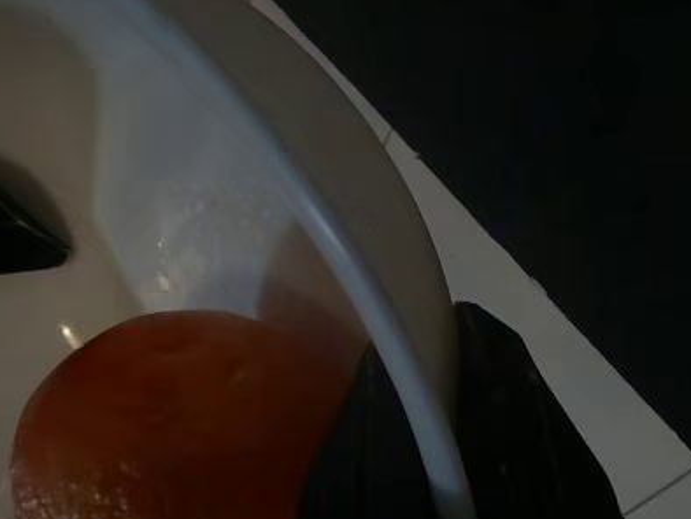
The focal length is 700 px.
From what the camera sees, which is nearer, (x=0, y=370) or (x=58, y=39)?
(x=58, y=39)

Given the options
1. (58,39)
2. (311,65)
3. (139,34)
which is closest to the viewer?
(139,34)

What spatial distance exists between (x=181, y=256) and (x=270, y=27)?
83 millimetres

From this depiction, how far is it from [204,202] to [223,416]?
5.3 cm

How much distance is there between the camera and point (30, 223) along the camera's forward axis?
0.14 meters

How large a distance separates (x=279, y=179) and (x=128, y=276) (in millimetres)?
116

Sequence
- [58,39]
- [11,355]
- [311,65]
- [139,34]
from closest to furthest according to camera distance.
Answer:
1. [139,34]
2. [311,65]
3. [58,39]
4. [11,355]

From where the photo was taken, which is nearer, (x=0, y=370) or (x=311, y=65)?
(x=311, y=65)

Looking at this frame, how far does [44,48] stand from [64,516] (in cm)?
7.8

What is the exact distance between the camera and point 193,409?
0.11 meters

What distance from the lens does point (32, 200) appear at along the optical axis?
152mm

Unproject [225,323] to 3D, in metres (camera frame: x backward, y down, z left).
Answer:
(-0.117, 0.011, 0.020)

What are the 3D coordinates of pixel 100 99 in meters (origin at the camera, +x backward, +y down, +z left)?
(-0.134, -0.030, 0.045)

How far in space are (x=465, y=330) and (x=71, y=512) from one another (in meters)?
0.06

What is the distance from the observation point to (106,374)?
0.11 meters

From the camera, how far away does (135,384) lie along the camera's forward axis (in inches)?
4.32

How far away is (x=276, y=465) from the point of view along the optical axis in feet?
0.34

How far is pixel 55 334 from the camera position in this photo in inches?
6.76

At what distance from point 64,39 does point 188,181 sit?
0.03 meters

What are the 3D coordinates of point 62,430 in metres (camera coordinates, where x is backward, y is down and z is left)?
(-0.108, 0.026, 0.043)

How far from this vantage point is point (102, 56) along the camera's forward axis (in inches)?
4.92

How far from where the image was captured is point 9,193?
150mm

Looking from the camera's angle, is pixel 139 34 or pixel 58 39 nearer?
pixel 139 34
